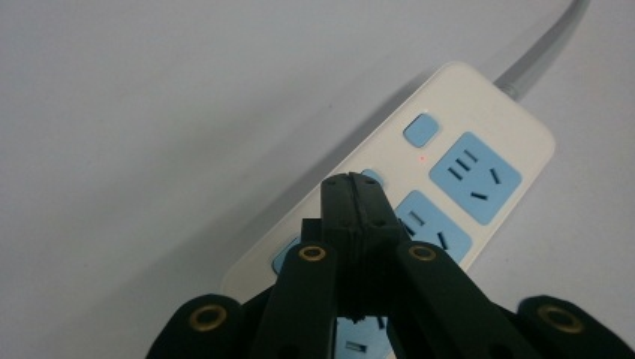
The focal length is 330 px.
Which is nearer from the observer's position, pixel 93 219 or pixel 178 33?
pixel 93 219

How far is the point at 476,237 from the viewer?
0.143m

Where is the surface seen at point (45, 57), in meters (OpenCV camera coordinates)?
(-0.153, -0.069, 0.182)

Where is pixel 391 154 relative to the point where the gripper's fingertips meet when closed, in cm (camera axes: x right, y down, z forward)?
(2.5, -1.9, 4.0)

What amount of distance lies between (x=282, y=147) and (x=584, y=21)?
0.232 meters

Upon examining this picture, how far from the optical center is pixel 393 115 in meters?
0.159

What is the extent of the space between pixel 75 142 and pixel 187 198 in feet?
0.220

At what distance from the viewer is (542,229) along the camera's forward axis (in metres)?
0.178

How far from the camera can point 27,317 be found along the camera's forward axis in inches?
5.69

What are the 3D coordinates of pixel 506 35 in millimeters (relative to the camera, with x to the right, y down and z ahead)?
(128, -98, 218)

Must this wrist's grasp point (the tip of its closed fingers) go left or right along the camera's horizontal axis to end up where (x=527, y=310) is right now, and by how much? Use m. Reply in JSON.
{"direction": "right", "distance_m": 0.027}

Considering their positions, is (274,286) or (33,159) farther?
(33,159)

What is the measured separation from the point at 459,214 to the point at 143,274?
15.0cm

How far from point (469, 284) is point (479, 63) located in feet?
0.630

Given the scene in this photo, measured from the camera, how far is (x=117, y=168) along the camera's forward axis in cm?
16.7

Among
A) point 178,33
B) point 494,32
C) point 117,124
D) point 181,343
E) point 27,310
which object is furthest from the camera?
point 494,32

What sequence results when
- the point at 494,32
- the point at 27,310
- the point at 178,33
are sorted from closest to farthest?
1. the point at 27,310
2. the point at 178,33
3. the point at 494,32

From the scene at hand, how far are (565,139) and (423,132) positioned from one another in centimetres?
10.8

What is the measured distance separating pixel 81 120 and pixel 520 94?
25.8 centimetres

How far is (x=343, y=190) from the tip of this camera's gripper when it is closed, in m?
0.018

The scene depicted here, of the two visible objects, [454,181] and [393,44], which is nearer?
[454,181]

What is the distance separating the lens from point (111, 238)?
15.8cm

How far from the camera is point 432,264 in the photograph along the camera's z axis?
0.221 ft

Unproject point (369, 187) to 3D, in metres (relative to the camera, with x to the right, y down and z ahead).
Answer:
(0.015, 0.002, 0.097)

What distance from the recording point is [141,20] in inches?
7.66

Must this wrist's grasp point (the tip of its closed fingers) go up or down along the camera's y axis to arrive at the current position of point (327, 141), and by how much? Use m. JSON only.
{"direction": "up", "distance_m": 0.029}

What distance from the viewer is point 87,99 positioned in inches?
6.96
